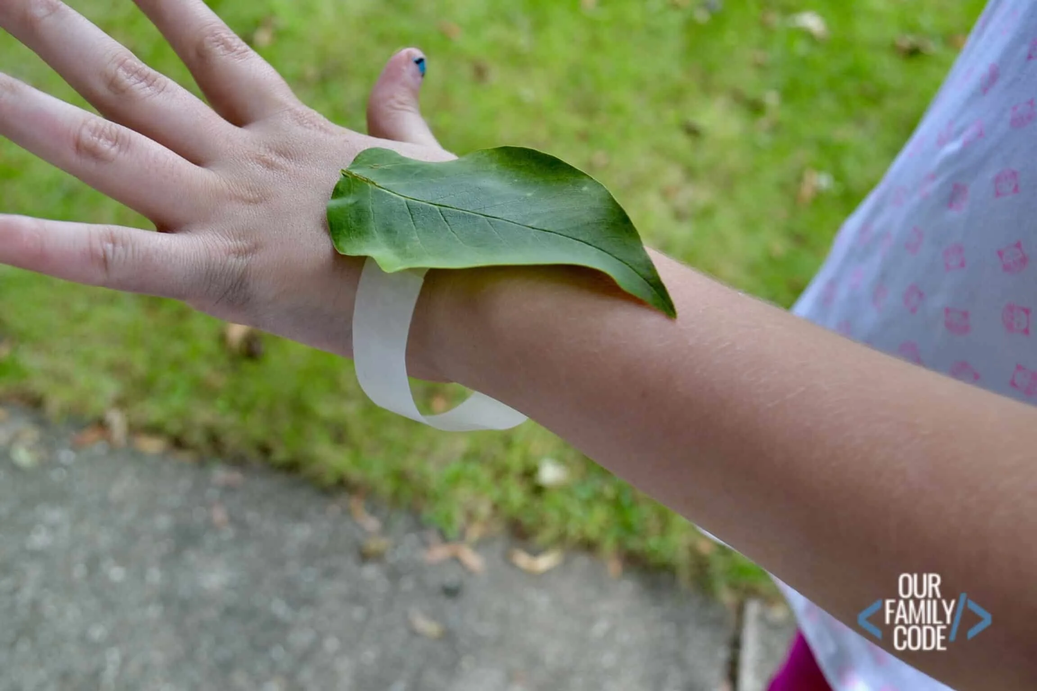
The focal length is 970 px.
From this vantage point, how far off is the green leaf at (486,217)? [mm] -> 232
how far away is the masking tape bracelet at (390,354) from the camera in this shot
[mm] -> 239
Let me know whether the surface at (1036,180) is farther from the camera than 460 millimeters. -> no
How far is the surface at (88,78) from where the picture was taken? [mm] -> 273
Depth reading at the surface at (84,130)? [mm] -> 253
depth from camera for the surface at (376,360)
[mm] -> 241
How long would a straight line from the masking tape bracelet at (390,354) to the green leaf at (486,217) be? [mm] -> 41
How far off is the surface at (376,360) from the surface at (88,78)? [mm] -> 120
